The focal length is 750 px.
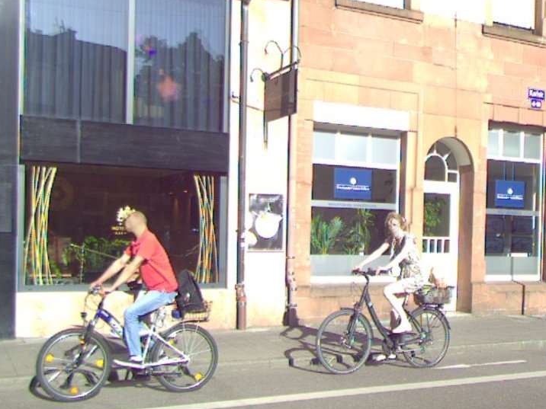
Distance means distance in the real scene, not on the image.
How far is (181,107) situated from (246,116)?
96 centimetres

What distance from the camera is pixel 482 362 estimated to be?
28.4ft

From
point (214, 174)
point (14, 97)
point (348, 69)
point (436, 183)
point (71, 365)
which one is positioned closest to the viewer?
point (71, 365)

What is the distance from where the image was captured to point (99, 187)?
14555 mm

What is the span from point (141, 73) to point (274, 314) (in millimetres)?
3978

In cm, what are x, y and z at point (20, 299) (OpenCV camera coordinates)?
(-327, 121, 1028)

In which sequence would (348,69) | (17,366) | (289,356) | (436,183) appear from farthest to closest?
(436,183), (348,69), (289,356), (17,366)

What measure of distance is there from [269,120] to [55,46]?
3.14 metres

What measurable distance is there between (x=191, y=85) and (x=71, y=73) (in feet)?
5.65

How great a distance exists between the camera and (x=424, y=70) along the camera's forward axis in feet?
42.4

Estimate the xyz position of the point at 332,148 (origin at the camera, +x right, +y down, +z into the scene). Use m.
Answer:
(1.01, -0.88, 12.51)

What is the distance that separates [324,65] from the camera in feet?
39.8

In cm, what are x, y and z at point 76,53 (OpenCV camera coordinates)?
(-268, -200, 1096)

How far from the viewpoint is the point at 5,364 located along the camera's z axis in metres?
8.19

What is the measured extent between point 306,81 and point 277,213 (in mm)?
2097

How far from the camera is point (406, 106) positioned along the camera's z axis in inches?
502

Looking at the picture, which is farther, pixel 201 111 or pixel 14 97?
pixel 201 111

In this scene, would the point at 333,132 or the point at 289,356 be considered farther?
the point at 333,132

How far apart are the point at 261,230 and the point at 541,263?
5990 millimetres

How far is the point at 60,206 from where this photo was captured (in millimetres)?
14231

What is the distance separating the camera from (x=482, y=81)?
43.9ft

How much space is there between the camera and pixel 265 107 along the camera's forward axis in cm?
1151

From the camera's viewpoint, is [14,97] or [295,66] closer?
[14,97]
